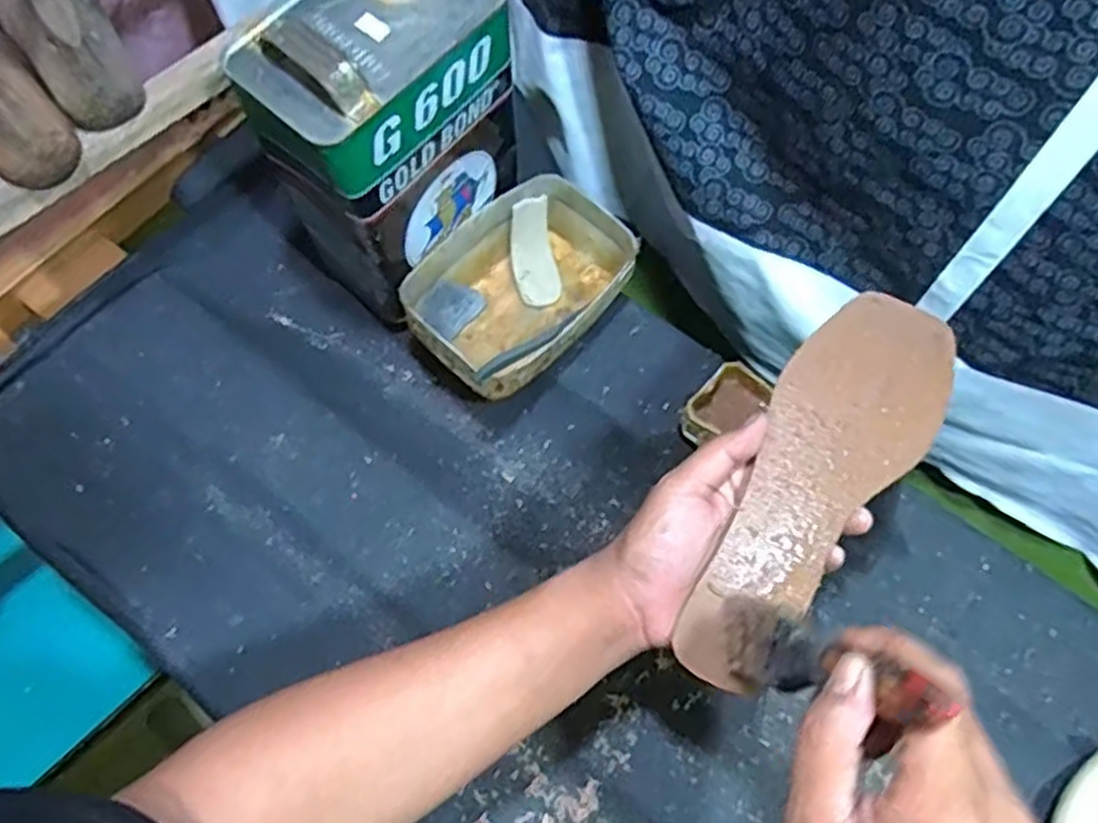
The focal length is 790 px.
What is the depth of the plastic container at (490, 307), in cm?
65.4
